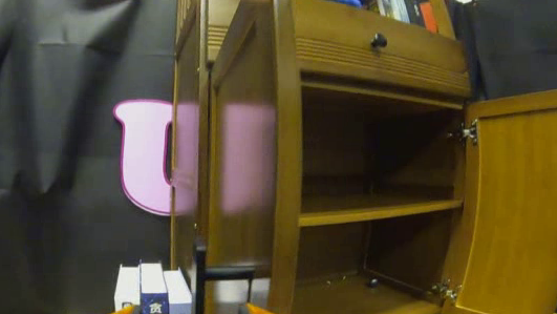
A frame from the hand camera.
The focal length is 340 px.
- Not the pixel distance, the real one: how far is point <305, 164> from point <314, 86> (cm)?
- 37.5 centimeters
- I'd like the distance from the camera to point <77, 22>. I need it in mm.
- 601 millimeters
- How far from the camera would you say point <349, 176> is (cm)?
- 87.0 centimeters
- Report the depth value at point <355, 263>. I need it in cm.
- 91.4 centimeters
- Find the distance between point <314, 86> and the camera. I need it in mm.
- 459 millimeters
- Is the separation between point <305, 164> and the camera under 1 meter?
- yes
